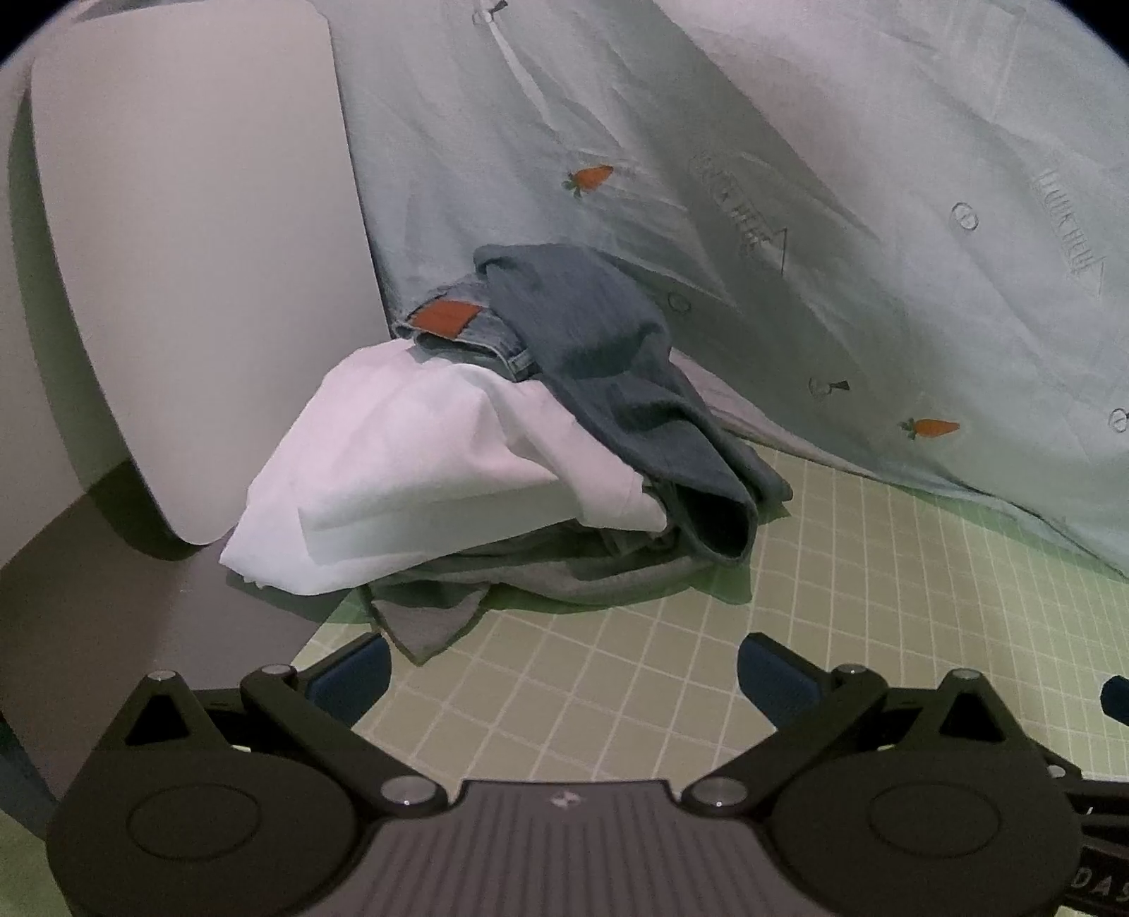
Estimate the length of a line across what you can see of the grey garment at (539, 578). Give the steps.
True span ≈ 26.0 cm
Opposite edges: (382, 624), (685, 537)
Apparent span = √((685 − 382)² + (624 − 537)²) = 315 px
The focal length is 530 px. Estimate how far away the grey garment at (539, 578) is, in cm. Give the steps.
Depth = focal length × true span ÷ apparent span = 530 × 26.0 ÷ 315 = 43.7 cm
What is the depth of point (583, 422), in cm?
40.4
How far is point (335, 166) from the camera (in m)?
0.503
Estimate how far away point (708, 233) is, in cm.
49.6
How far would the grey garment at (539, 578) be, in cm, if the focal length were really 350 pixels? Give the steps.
Depth = focal length × true span ÷ apparent span = 350 × 26.0 ÷ 315 = 28.9 cm
